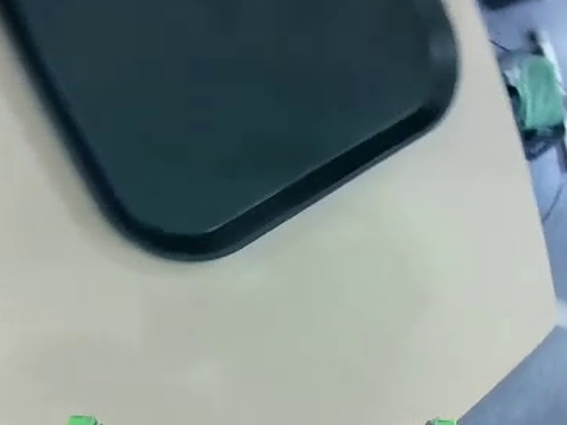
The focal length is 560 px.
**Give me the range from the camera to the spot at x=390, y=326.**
0.392 metres.

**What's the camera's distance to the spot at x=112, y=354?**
0.305 metres.

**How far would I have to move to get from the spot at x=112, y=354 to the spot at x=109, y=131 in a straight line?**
0.126 metres.

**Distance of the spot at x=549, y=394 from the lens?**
1.815 metres.

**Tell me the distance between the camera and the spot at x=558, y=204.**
1.746 metres.

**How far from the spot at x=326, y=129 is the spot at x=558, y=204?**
1.664 metres.

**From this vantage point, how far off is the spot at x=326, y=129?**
0.346 metres.

